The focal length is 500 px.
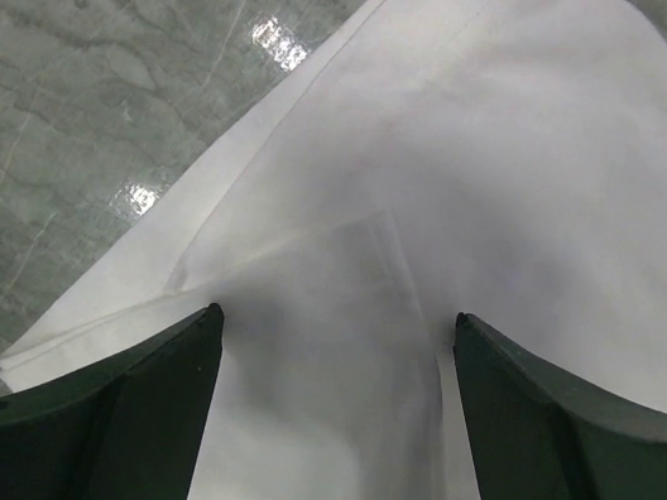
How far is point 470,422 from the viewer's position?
0.128 metres

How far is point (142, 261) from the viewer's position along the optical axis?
0.160 meters

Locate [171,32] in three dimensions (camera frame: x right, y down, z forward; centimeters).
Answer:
(-4.6, -6.3, 14.5)

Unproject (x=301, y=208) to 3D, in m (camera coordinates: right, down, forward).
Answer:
(-0.010, -0.012, 0.153)

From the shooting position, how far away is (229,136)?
15.0 cm

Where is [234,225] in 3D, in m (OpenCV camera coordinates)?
(-0.030, -0.008, 0.155)

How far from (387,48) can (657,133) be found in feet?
0.274

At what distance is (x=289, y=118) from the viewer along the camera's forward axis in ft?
0.483

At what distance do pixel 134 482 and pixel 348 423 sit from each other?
8.5 cm

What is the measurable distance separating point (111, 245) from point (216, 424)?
0.227ft

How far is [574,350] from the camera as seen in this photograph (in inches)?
6.15

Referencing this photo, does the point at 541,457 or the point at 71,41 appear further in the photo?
the point at 71,41

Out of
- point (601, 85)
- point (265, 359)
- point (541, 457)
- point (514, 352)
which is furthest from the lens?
point (265, 359)

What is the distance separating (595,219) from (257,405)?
0.125 meters

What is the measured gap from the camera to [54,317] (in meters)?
0.166

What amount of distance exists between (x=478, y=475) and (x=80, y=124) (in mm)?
150

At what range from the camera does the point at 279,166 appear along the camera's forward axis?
0.493 ft

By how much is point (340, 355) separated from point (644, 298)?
0.325 feet

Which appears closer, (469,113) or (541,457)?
(541,457)

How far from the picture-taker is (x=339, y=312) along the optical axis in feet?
0.521

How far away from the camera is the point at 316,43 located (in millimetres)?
143

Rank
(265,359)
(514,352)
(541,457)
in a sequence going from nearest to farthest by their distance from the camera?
(541,457)
(514,352)
(265,359)

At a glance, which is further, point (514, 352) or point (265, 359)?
point (265, 359)
